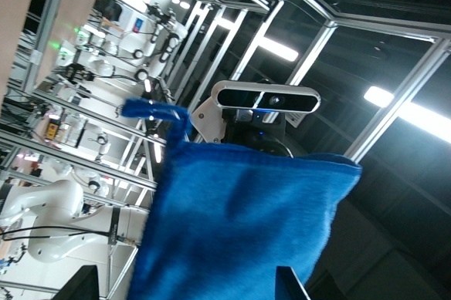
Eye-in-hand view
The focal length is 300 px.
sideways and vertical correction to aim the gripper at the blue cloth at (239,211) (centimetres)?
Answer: 2.8 centimeters to the right, 4.1 centimeters up
